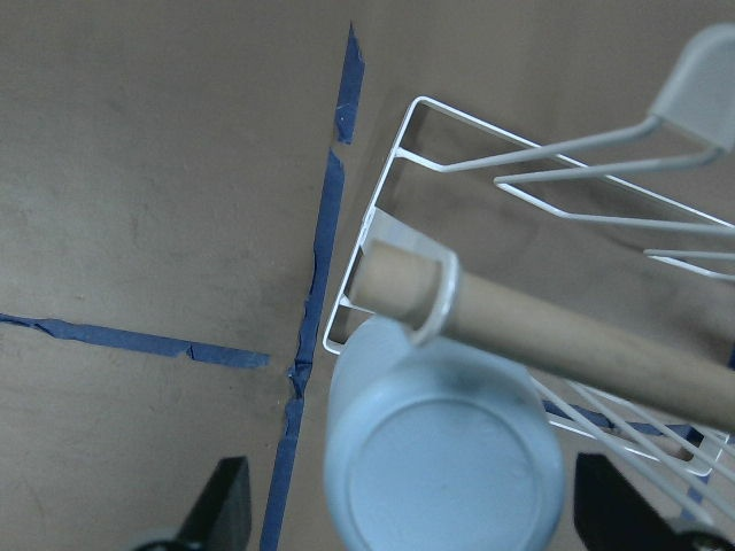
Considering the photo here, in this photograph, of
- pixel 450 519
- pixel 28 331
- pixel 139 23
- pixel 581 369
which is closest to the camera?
pixel 581 369

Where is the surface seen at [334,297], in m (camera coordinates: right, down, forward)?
(-0.021, 0.014, 0.276)

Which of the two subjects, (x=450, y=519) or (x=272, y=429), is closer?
(x=450, y=519)

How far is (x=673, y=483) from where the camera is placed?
0.307 m

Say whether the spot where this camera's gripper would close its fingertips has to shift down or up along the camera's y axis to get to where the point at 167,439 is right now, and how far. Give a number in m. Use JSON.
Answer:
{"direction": "down", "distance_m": 0.030}

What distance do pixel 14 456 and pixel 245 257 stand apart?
0.542 feet

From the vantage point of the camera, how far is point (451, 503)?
0.123 m

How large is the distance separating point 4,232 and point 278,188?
0.137 m

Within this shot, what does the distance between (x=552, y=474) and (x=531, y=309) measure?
0.047 metres

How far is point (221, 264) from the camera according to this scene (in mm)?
270

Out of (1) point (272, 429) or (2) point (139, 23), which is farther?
(1) point (272, 429)

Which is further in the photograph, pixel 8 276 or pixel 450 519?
pixel 8 276

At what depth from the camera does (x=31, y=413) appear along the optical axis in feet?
0.910

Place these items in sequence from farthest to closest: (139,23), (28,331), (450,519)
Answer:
(28,331) > (139,23) > (450,519)

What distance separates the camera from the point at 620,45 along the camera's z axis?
26.2cm

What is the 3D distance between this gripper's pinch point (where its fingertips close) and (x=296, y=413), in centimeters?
13.8

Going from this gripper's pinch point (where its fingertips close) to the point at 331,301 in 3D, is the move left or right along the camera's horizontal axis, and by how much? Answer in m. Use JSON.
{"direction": "left", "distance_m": 0.033}

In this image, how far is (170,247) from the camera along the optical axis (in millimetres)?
267

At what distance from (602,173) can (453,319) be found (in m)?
0.211

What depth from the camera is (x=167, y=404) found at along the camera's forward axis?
0.922ft

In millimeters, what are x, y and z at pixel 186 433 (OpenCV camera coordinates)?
(-101, 87, 285)

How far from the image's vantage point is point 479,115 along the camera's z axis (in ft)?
0.866

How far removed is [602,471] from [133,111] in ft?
0.809

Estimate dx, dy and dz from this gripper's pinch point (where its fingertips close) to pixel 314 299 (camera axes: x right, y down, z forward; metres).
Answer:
(-0.042, -0.046, 0.116)

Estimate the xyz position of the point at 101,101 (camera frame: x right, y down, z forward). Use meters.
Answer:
(-0.130, -0.081, 0.253)

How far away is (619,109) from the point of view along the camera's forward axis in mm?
268

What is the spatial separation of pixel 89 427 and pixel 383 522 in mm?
221
